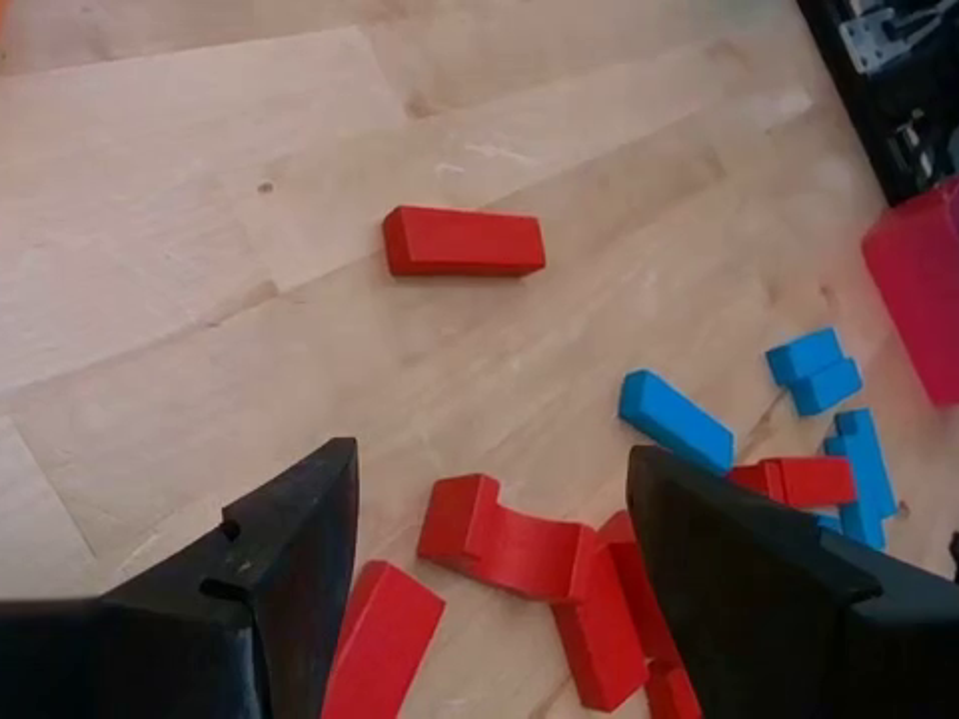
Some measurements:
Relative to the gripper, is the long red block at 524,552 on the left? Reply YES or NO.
NO
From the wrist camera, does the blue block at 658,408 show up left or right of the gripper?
For the blue block at 658,408, it's right.
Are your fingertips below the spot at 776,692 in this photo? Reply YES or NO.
NO.
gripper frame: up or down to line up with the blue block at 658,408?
You'd move down.
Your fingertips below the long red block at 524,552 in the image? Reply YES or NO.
NO.
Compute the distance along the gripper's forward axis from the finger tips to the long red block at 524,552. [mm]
About 114 mm.
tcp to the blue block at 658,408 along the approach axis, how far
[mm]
Approx. 201 mm.
